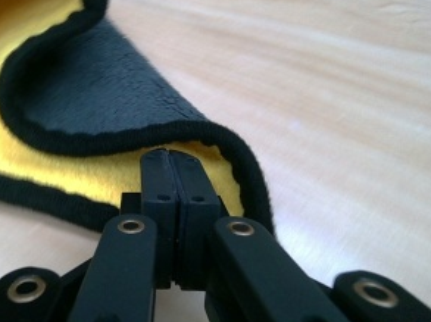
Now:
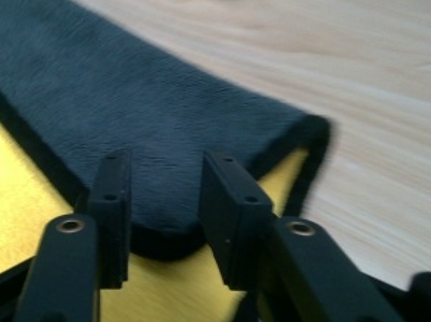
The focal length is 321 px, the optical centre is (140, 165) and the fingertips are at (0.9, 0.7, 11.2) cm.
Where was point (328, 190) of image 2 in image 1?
[268, 153]
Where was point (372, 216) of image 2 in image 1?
[316, 180]
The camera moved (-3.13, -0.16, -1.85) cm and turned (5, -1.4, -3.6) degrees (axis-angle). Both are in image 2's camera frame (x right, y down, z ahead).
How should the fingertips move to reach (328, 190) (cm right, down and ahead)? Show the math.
Match in image 1: (268, 153)
Lens distortion: small
Without the rotation = (268, 153) rotated by (-5, 1.4, 3.6) degrees = (277, 189)
Disparity in x = 277 − 328 = -51 px
Pixels from centre = 277 − 140 = 137 px
Depth = (focal length × move right − pixels from centre × move ahead) ÷ disparity = (321 × (-3.13) − 137 × (-1.85)) ÷ (-51) = (-1004.73 − (-253.45)) ÷ (-51) = -751.28 ÷ (-51) = 14.7 cm
Right of the camera = (x − centre x) × depth ÷ focal length = (328 − 140) × 14.7 ÷ 321 = 8.6 cm
Down from the camera = (y − centre y) × depth ÷ focal length = (190 − 165) × 14.7 ÷ 321 = 1.1 cm
From the fingertips = (right, down, depth) − fingertips = (8.6, 1.1, 14.7) − (0.9, 0.7, 11.2) = (7.7, 0.4, 3.5) cm
Between the fingers? no
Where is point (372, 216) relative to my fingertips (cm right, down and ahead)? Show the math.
Match in image 1: (316, 180)
Lens distortion: small
Without the rotation = (316, 180) rotated by (-5, 1.4, 3.6) degrees = (326, 220)
Disparity in x = 326 − 372 = -46 px
Pixels from centre = 326 − 140 = 186 px
Depth = (focal length × move right − pixels from centre × move ahead) ÷ disparity = (321 × (-3.13) − 186 × (-1.85)) ÷ (-46) = (-1004.73 − (-344.1)) ÷ (-46) = -660.63 ÷ (-46) = 14.4 cm
Right of the camera ≈ 10.6 cm
Down from the camera ≈ 2.3 cm
From the fingertips = (right, down, depth) − fingertips = (10.6, 2.3, 14.4) − (0.9, 0.7, 11.2) = (9.7, 1.6, 3.2) cm
Between the fingers? no
